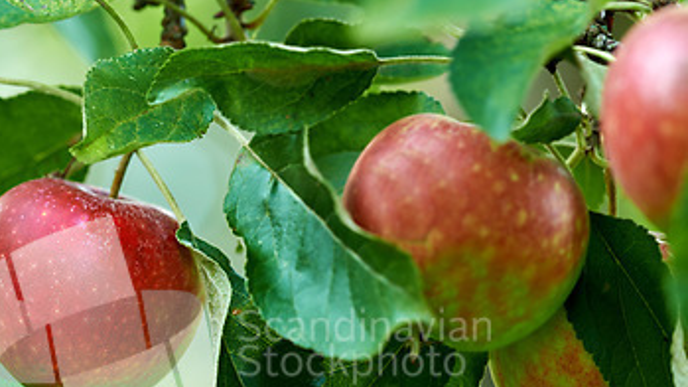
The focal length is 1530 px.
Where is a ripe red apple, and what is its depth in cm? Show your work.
Position in the image: (474, 226)
Opposite edges: (377, 135), (560, 305)
Span in the image = sqrt((560 - 377)**2 + (305 - 135)**2) = 250 px
Physical span ~ 6.6 cm
Distance from the camera = focal length * physical span / span in the image = 1530 * 6.6 / 250 = 40.4 cm
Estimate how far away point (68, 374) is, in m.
0.474
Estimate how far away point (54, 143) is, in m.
0.554
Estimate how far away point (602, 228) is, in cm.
43.0
